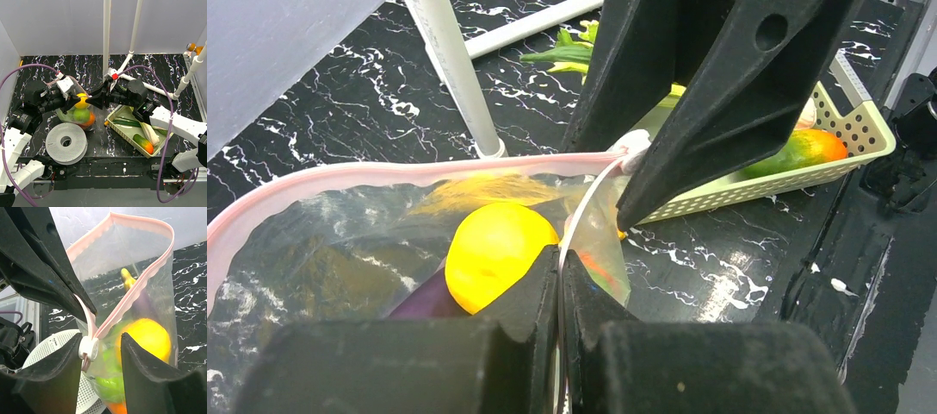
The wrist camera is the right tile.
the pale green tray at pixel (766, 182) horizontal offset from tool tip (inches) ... right 8.4
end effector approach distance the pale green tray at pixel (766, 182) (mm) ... 187
